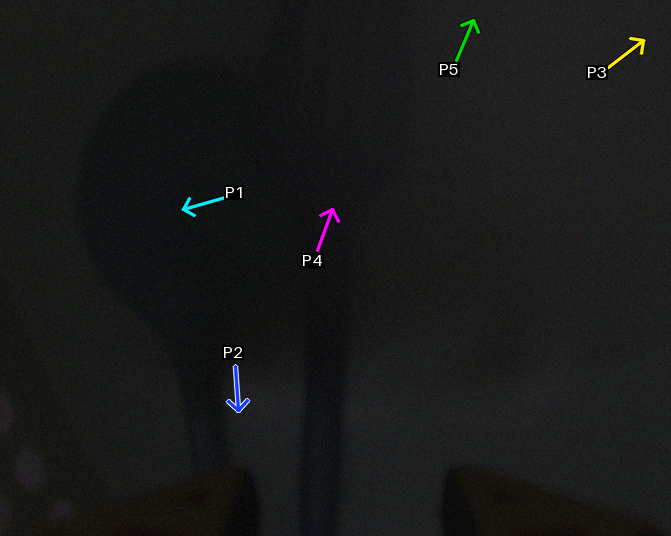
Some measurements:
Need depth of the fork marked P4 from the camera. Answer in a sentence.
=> The distance from the camera to the fork marked P4 is 91 millimeters.
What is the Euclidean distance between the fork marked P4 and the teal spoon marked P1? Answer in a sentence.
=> In the real scene, the fork marked P4 and the teal spoon marked P1 are separated by 23 millimeters, point to point.
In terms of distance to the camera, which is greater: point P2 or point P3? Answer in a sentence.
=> Looking at point P2 and point P3, the one further back is point P2.
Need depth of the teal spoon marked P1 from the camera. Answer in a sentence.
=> The teal spoon marked P1 has a depth from the camera of 89 millimeters.
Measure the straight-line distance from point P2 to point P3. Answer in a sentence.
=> Going straight from point P2 to point P3 covers 106 millimeters.
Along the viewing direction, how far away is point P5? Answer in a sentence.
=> Point P5 lies at roughly 89 millimeters from the camera.
